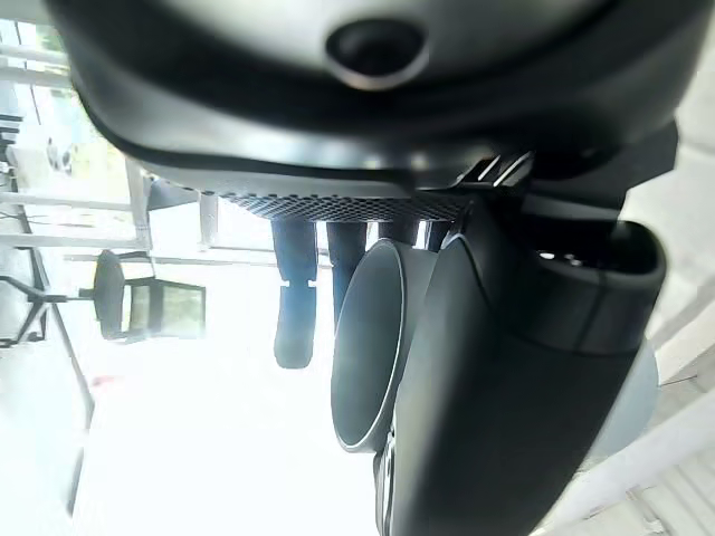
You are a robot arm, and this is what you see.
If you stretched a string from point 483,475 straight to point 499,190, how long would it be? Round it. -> about 2 in
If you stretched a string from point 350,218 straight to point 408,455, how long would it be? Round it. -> about 3 in
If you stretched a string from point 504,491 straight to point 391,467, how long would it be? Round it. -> about 1 in
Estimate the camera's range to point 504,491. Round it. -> about 3 in
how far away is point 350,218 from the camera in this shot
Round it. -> about 4 in
